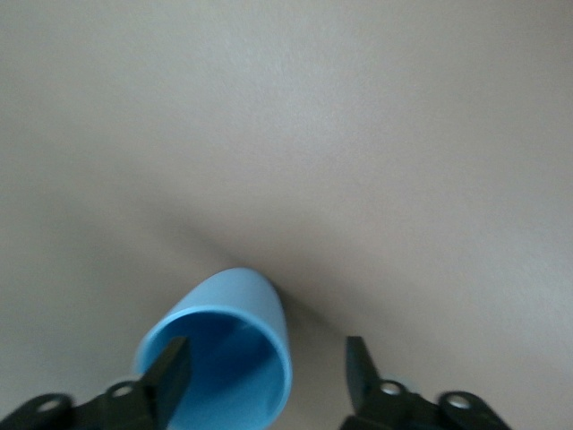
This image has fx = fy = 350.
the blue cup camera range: 224 millimetres
